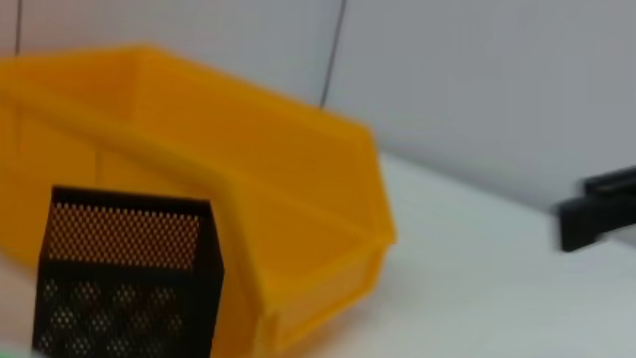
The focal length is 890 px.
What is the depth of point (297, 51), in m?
0.841
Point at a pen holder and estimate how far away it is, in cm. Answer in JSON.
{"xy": [132, 271], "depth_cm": 34.7}
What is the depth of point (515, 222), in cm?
77.5
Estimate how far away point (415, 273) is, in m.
0.643
